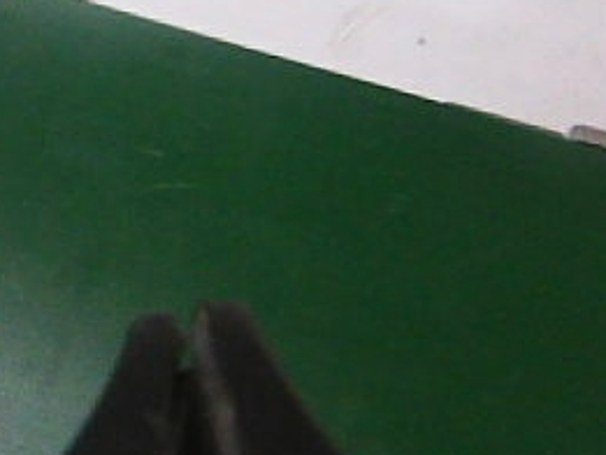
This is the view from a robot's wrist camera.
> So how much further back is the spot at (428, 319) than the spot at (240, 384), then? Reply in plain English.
Relative to the spot at (240, 384), the spot at (428, 319) is further back by 18.3 cm.
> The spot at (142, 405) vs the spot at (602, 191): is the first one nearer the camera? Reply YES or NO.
YES
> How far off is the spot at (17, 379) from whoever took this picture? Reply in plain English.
In camera coordinates, the spot at (17, 379) has a depth of 26.2 cm.
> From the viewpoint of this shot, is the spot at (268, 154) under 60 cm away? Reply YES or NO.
YES
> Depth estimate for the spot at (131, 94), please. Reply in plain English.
From the lens, the spot at (131, 94) is about 28.9 cm away.
